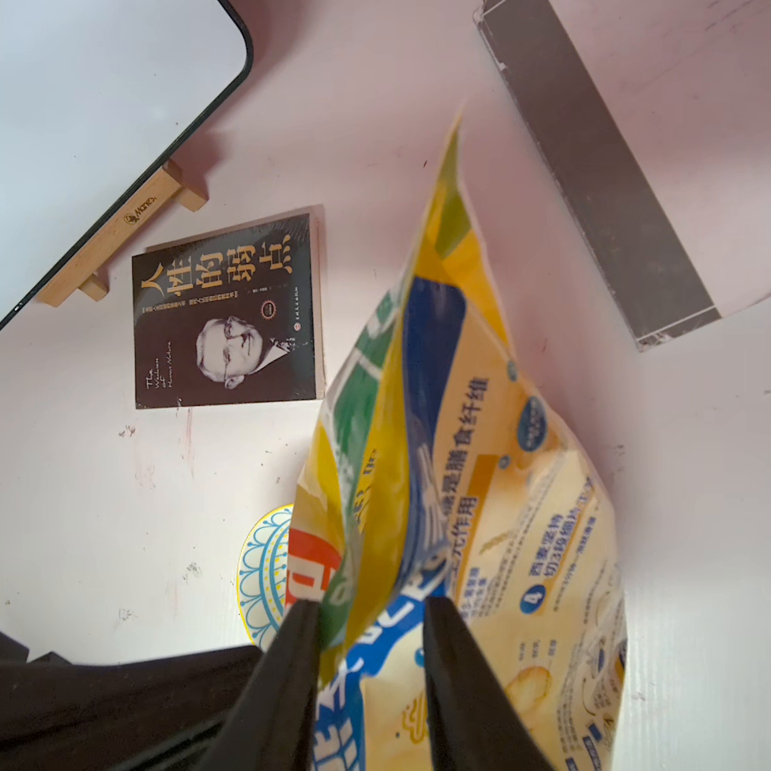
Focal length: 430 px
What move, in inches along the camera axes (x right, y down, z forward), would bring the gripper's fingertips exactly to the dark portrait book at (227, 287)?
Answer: (-5.0, -5.0, 11.7)
